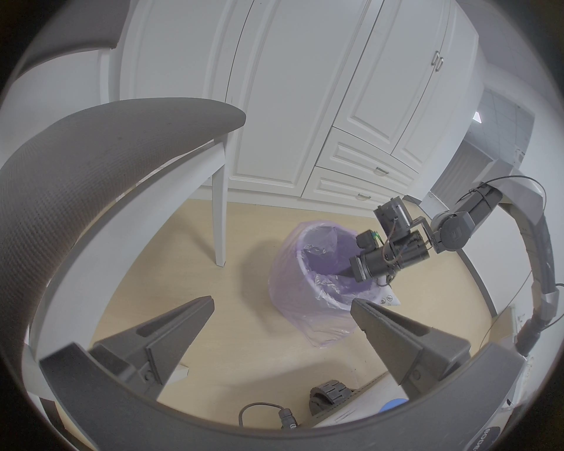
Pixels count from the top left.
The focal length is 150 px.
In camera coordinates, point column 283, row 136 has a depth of 52.6 centimetres.
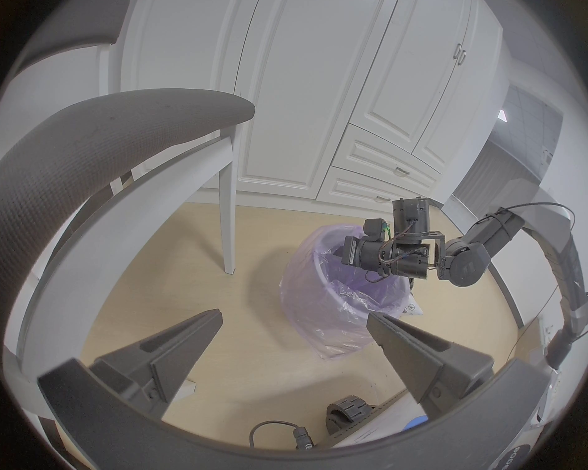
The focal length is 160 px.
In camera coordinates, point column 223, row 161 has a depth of 20.2 centimetres.
